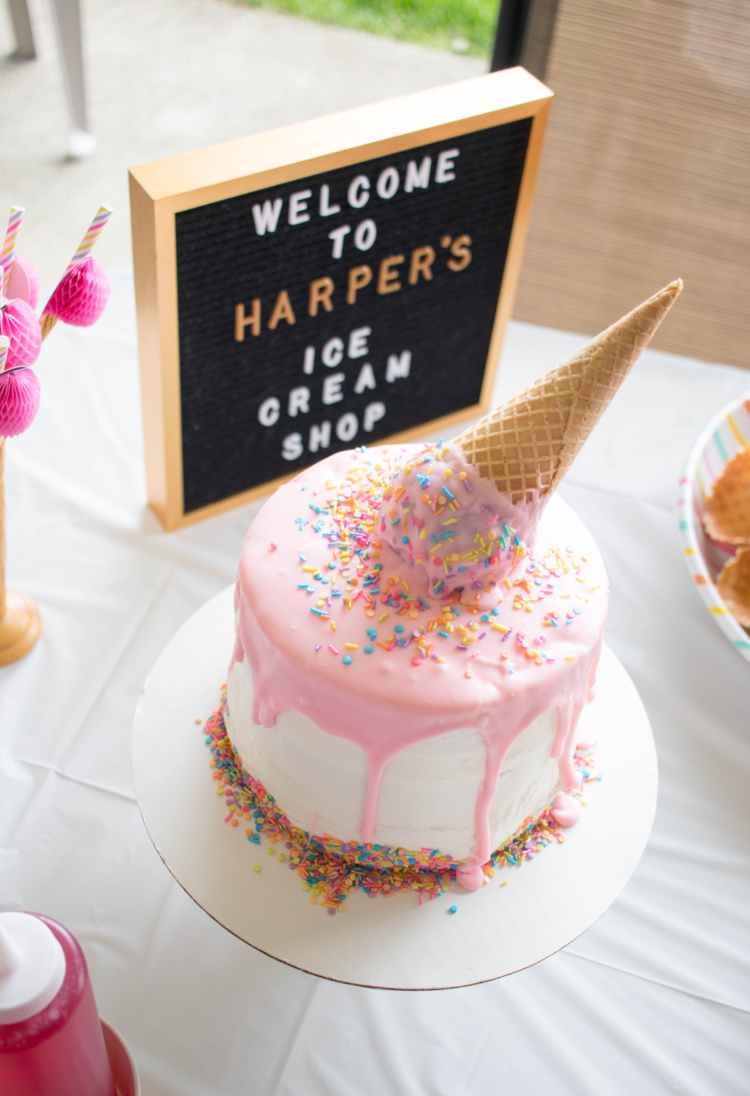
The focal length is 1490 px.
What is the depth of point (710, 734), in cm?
86.2
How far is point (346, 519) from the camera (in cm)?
72.4
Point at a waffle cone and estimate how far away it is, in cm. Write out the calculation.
Position in the image: (561, 407)
Edge pixels: (491, 477), (681, 282)
Span in pixels = √((681 − 491)² + (477 − 282)²) = 272 px
Actual span ≈ 11.9 cm
Depth = focal length × actual span ÷ span in pixels = 1490 × 11.9 ÷ 272 = 65.2 cm
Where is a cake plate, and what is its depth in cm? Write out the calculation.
Position in the image: (378, 920)
Edge pixels: (137, 797), (623, 884)
Span in pixels = √((623 − 137)² + (884 − 797)²) = 494 px
Actual span ≈ 24.1 cm
Depth = focal length × actual span ÷ span in pixels = 1490 × 24.1 ÷ 494 = 72.7 cm
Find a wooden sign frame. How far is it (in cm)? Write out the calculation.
Position in the image: (277, 170)
Edge pixels: (142, 371), (520, 68)
Span in pixels = √((520 − 142)² + (371 − 68)²) = 484 px
Actual span ≈ 26.9 cm
Depth = focal length × actual span ÷ span in pixels = 1490 × 26.9 ÷ 484 = 82.8 cm
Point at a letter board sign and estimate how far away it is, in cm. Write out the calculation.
Position in the image: (327, 286)
Edge pixels: (147, 451), (544, 89)
Span in pixels = √((544 − 147)² + (451 − 89)²) = 537 px
Actual span ≈ 31.8 cm
Depth = focal length × actual span ÷ span in pixels = 1490 × 31.8 ÷ 537 = 88.2 cm
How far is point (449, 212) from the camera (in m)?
0.903
